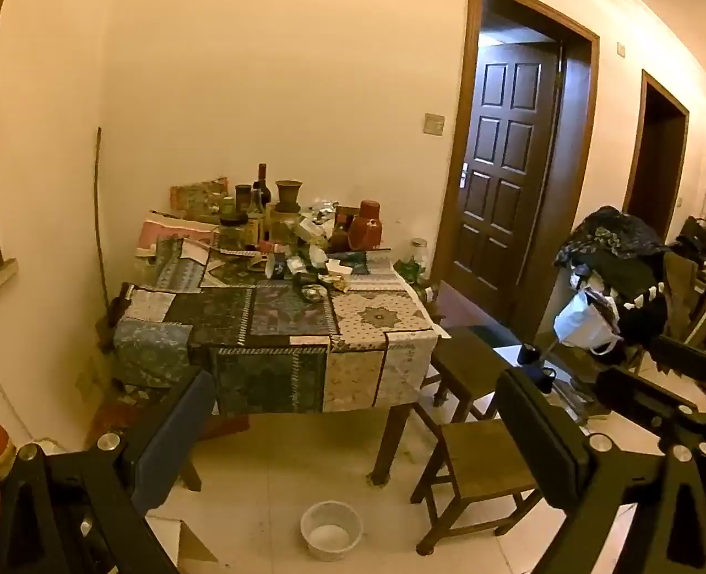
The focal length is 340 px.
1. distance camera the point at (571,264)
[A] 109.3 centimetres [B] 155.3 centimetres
B
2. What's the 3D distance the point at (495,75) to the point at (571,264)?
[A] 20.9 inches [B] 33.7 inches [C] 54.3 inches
C
